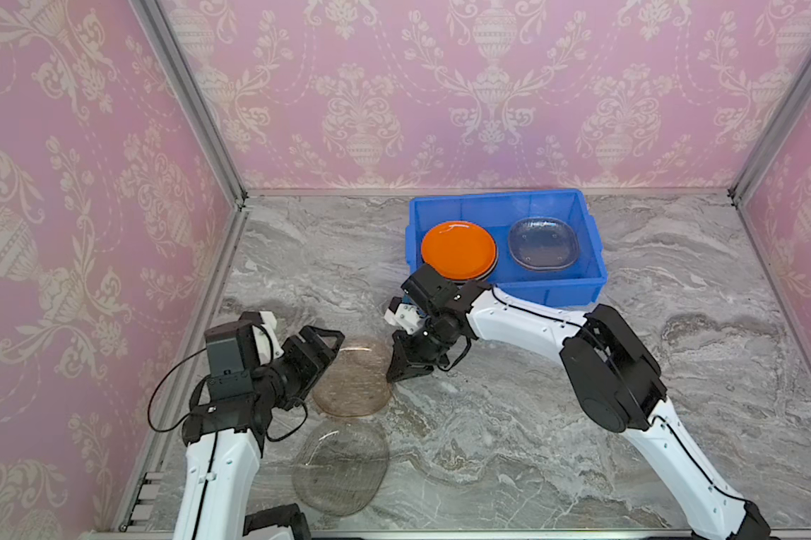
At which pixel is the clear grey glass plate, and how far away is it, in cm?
(341, 469), 84.6 cm
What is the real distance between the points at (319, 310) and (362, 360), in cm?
14.5
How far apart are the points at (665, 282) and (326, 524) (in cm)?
76.7
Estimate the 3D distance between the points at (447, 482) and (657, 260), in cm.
62.7
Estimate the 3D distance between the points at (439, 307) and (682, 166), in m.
0.731
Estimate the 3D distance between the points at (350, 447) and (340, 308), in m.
0.277
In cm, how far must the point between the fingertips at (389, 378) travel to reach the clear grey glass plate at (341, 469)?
16.6
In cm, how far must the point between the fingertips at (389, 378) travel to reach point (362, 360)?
6.9
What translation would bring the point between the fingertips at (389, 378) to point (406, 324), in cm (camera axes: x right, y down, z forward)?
2.2, -8.5, 7.7
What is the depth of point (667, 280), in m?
1.082
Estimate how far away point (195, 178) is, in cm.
111.5
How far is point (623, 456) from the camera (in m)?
0.856
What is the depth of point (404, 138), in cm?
115.8
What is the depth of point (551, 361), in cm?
96.6
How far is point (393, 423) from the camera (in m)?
0.892
